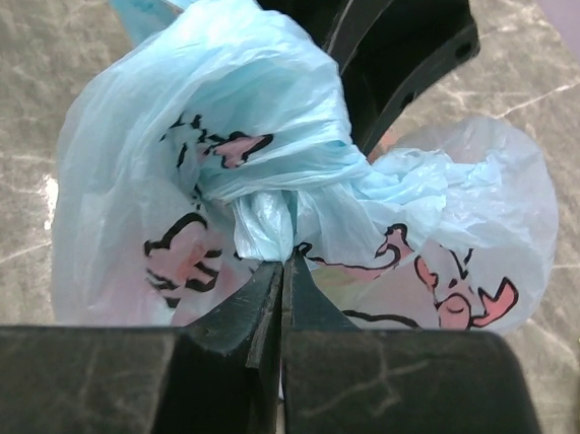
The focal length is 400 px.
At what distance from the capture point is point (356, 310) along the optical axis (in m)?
0.155

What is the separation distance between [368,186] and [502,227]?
0.060m

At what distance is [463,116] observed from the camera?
417 mm

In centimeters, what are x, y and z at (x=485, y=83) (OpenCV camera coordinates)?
(22.0, -15.1, 44.0)

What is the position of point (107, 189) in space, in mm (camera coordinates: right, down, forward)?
(-52, -8, 115)

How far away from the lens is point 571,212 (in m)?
0.396

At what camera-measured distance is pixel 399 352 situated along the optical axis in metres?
0.033

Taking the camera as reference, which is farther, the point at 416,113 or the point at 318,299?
the point at 416,113

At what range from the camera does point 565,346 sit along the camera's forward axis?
1.122 feet

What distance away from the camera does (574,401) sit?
32.6 centimetres

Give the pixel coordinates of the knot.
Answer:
[282, 186]

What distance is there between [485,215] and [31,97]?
1.191 ft

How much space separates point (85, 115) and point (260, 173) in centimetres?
5.2

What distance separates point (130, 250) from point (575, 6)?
1.959ft

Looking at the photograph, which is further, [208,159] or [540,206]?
[540,206]

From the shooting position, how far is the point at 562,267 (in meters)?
0.371

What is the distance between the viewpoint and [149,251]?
13.1 cm

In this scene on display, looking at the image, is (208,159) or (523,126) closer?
(208,159)
